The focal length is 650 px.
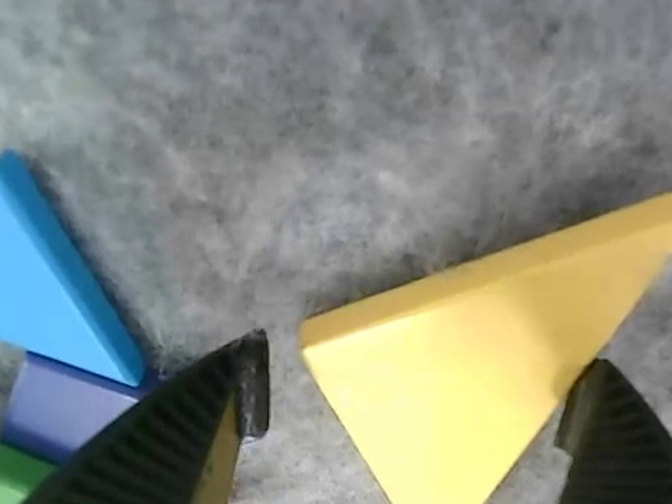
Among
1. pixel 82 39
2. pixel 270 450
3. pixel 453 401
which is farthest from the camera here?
pixel 270 450

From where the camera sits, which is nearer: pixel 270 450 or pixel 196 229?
pixel 196 229

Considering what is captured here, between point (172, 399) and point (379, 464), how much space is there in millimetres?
47

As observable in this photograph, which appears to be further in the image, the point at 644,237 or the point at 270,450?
the point at 270,450

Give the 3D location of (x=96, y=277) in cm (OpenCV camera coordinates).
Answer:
(-4.5, 0.5, 12.0)

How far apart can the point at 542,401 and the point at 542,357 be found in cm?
1.1

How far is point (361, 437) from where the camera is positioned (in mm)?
125

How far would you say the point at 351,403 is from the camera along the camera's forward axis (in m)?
0.119

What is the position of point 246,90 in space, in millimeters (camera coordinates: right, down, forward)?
(-14, -26, 102)

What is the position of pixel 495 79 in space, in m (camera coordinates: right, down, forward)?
(0.024, -0.027, 0.101)

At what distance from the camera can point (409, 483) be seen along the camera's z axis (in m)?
0.132

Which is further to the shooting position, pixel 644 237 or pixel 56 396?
pixel 56 396

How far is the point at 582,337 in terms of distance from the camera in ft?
0.373

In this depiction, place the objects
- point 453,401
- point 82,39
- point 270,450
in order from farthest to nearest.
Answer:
point 270,450 → point 453,401 → point 82,39

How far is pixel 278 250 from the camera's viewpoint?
0.117 metres

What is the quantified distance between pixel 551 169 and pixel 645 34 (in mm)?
24

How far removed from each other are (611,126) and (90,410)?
0.106 metres

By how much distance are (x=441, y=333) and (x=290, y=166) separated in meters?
0.038

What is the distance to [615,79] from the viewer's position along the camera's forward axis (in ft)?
0.333

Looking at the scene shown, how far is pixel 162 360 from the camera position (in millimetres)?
130

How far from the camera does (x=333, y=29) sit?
3.82 inches

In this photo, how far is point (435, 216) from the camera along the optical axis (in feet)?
0.373

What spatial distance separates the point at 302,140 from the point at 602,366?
0.217ft
